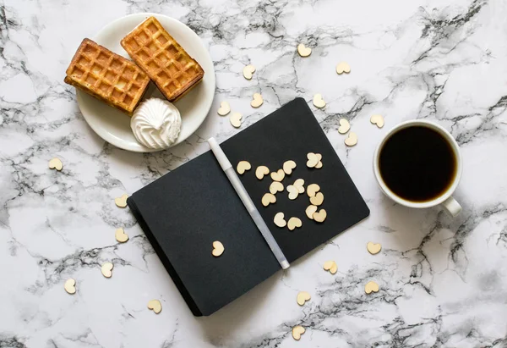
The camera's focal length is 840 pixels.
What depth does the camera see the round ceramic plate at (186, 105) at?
About 86.3 centimeters.
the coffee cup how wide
About 8.7 centimeters.
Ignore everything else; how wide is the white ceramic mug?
About 8.4 centimeters.
